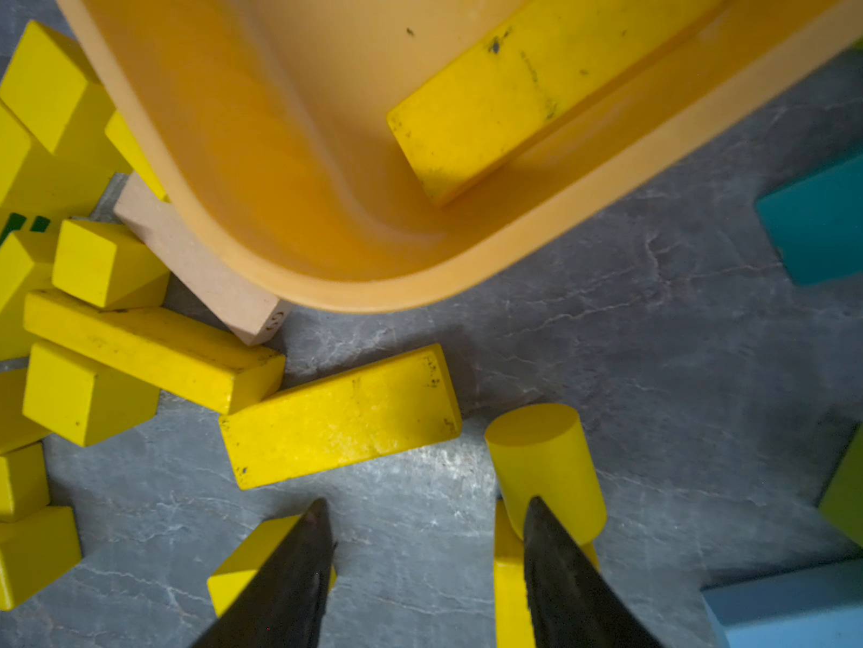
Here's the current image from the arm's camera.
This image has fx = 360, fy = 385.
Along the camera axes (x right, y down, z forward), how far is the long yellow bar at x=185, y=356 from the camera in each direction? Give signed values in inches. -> (-3.1, 0.5, 4.8)
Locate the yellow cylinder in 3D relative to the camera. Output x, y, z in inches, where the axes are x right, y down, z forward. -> (1.3, 1.3, 4.1)
